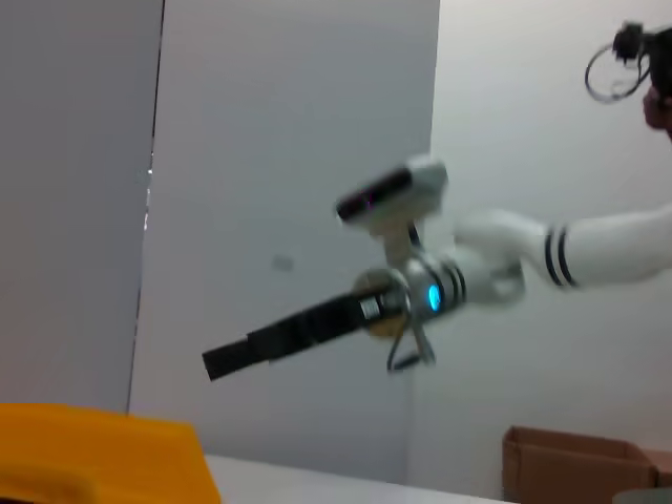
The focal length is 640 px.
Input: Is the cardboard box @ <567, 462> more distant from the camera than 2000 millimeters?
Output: yes
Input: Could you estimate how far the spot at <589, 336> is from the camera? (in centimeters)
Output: approx. 262.9 centimeters
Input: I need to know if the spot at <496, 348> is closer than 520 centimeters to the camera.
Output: yes
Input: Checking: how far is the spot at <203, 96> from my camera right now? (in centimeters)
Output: approx. 93.4 centimeters
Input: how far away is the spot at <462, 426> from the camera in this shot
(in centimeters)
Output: approx. 263.3 centimeters
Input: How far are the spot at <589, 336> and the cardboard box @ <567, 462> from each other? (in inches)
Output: approx. 20.7 inches
